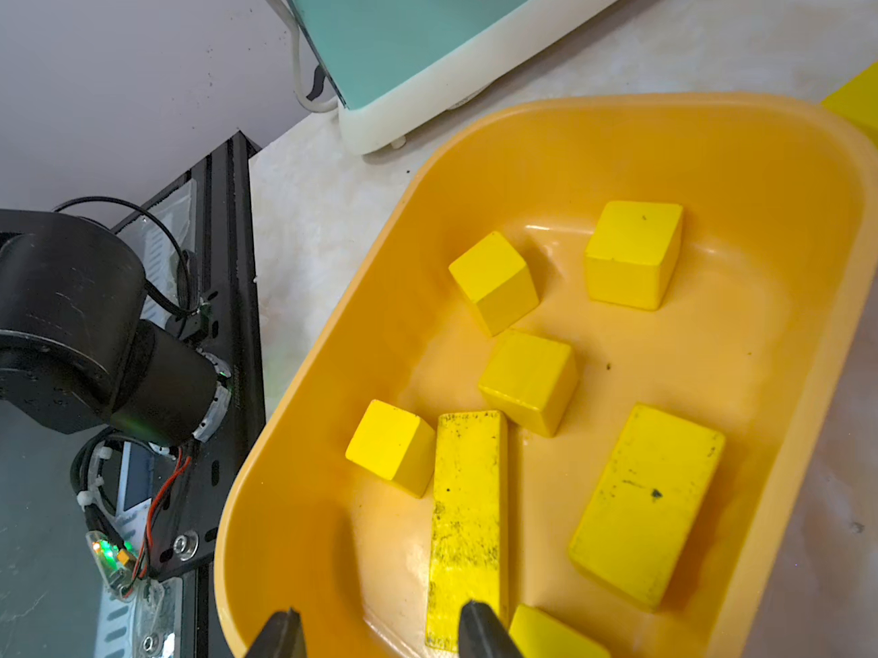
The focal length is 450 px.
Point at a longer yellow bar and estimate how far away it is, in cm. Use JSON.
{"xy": [470, 477], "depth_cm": 19.3}
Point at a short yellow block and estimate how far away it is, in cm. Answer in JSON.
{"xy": [492, 275], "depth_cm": 21.4}
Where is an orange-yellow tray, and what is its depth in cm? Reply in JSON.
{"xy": [775, 177], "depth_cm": 15.9}
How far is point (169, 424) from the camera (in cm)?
26.4
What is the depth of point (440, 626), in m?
0.17
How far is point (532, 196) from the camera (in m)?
0.23
